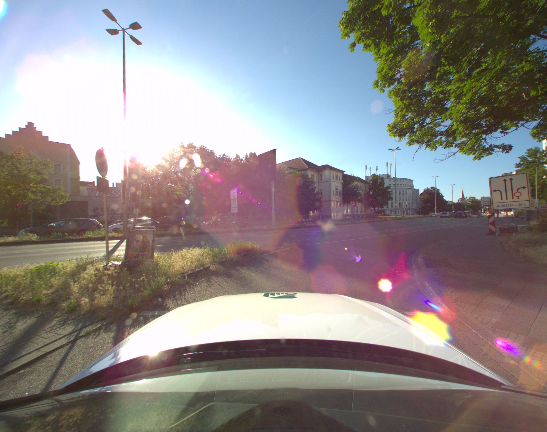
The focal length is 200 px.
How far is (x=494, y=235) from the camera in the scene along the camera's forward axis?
11.8 metres

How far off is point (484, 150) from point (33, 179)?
40572mm

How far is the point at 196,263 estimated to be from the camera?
5.62 meters

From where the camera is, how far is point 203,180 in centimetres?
4335

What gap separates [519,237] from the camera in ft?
29.5

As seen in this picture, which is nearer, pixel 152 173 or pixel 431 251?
pixel 431 251

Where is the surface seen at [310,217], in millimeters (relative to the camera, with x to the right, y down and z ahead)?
(8397, 738, 51658)

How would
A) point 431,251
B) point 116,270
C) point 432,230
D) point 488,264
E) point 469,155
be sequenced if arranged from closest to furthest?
1. point 116,270
2. point 488,264
3. point 431,251
4. point 469,155
5. point 432,230

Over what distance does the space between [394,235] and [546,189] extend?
717 cm

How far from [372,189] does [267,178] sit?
62556mm

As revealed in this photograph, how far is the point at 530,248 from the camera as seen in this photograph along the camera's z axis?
639 centimetres

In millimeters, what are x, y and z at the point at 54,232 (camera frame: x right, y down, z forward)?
(-15341, 1208, 14071)

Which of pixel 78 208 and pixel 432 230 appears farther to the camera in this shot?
pixel 78 208

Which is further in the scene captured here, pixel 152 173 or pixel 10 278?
pixel 152 173

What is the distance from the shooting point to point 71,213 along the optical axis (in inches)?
1359

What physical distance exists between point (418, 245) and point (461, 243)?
1631 mm

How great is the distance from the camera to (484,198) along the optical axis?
504 inches

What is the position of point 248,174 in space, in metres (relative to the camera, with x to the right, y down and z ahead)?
(-5.35, -7.45, 38.55)

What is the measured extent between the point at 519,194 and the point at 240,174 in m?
34.4

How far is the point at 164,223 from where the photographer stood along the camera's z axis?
17.0m

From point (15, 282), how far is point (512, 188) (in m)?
20.8

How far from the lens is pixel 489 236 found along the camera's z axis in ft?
36.6

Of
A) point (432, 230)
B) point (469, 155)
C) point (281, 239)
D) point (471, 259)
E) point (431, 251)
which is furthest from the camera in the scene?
point (432, 230)
